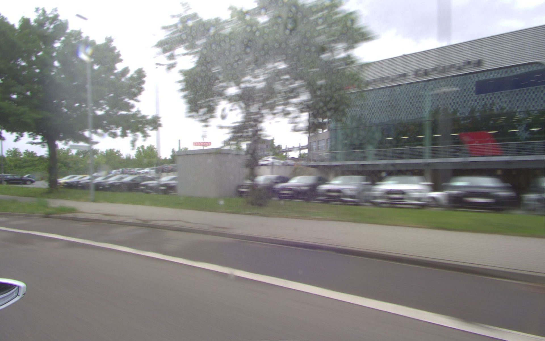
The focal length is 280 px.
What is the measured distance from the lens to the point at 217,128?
11.5 metres

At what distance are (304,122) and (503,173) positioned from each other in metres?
59.5

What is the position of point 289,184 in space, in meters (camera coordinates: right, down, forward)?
(0.82, 0.42, 14.17)

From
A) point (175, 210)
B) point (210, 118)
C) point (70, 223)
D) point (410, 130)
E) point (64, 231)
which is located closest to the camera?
point (64, 231)

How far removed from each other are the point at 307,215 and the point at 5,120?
22.2m

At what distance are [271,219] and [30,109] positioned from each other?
1670cm

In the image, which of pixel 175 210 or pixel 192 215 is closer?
pixel 192 215

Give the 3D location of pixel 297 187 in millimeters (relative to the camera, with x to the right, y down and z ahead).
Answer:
(1204, 551, 13534)

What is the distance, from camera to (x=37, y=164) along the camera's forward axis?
77.9 m

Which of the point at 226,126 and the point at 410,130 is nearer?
the point at 226,126

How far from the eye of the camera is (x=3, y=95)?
16.2 metres

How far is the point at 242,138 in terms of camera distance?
12096mm

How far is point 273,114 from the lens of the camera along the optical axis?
12376 mm

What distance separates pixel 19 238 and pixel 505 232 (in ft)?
38.8

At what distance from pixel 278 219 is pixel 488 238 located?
17.5 ft

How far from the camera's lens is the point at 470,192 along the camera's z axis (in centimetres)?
964

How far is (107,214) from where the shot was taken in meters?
10.8

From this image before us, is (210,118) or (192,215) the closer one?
(192,215)

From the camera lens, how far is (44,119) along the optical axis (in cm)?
1785

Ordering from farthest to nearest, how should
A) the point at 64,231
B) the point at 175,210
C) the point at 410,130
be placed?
1. the point at 410,130
2. the point at 175,210
3. the point at 64,231

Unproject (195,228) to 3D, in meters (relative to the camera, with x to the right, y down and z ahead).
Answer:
(-2.21, 1.44, 7.99)

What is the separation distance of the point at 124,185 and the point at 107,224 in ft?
52.6

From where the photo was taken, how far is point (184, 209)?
11837 millimetres
